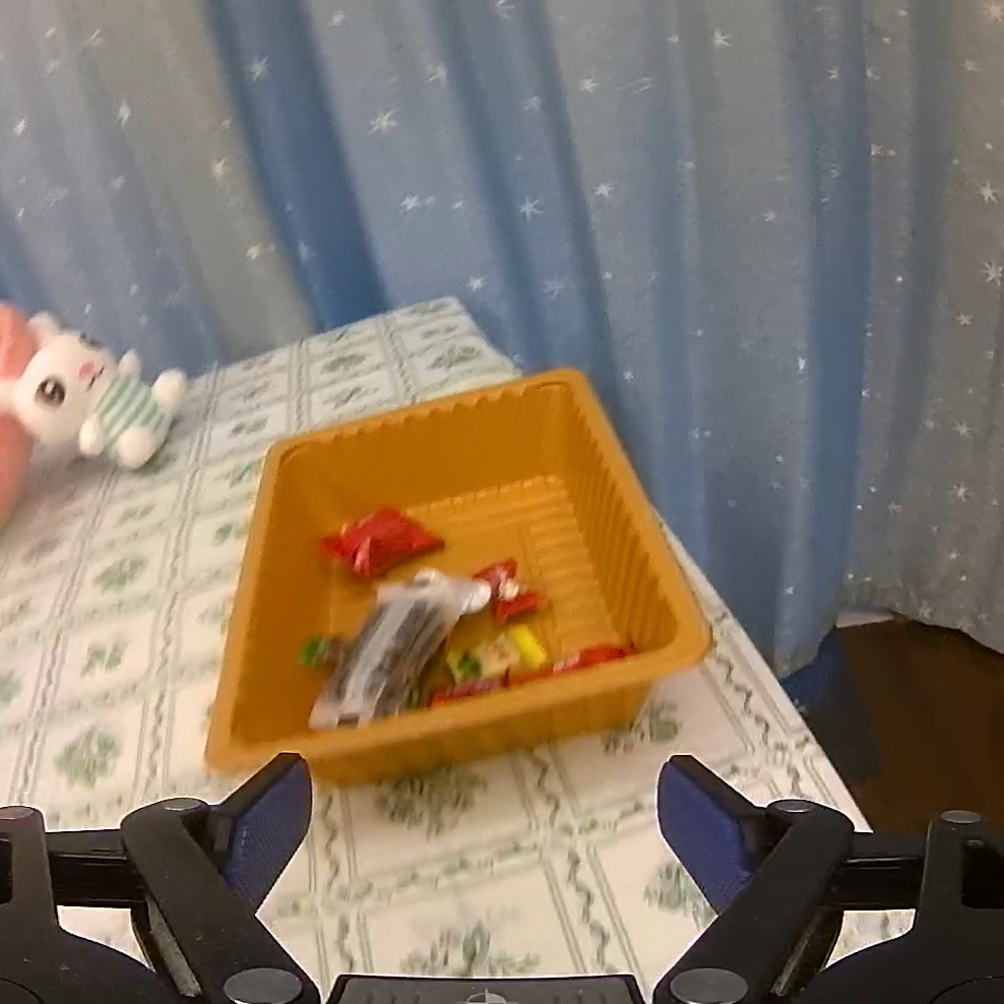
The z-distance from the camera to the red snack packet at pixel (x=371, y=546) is 44.6 centimetres.
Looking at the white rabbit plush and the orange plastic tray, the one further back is the white rabbit plush.
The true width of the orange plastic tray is 21.1 centimetres.
